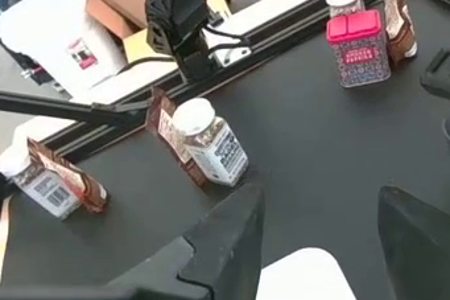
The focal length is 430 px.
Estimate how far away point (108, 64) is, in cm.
229.3
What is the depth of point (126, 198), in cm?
56.0
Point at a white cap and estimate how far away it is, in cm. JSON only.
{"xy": [195, 111], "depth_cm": 46.1}
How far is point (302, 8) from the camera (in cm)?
71.3
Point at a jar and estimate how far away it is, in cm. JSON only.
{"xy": [213, 146], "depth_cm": 46.6}
